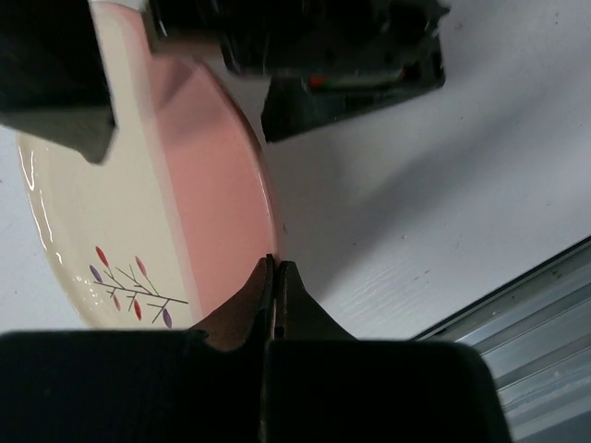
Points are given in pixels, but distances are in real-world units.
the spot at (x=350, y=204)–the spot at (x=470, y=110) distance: 83 millimeters.
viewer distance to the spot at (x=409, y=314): 235 millimeters.
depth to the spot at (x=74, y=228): 238 millimeters.
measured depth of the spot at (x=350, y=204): 220 millimeters.
